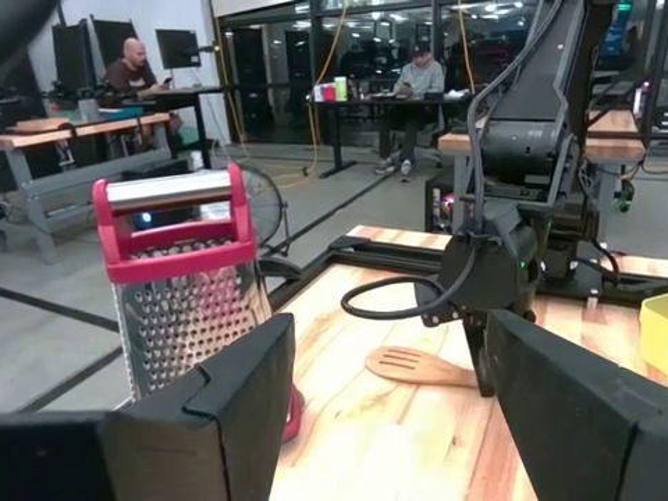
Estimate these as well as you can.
### What distance separates the spot at column 604, row 448 from the camera (meters)?
0.06 m

### How far away does the spot at column 347, row 423 sit from the point where this was shot (meters)?
0.45 m

### Estimate the real-world distance between the spot at column 317, row 48 and the spot at column 604, row 448. [meters]
5.30 m

### Range to the spot at column 31, row 320 (meters)?
2.50 m

